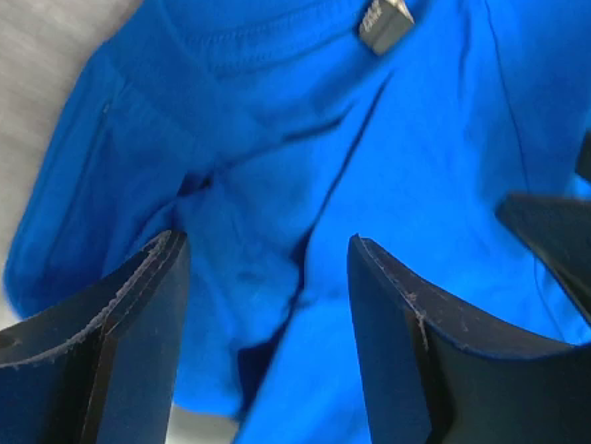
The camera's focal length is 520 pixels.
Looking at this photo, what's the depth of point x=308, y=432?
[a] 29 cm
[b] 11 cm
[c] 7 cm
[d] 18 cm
d
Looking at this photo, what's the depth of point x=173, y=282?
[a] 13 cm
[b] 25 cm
a
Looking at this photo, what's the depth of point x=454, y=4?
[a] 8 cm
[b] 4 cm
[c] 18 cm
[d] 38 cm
c
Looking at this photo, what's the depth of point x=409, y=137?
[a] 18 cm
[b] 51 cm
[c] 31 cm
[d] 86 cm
a
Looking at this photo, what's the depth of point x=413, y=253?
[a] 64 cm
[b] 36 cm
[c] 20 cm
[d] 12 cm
c
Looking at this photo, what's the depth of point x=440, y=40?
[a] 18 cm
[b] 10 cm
a
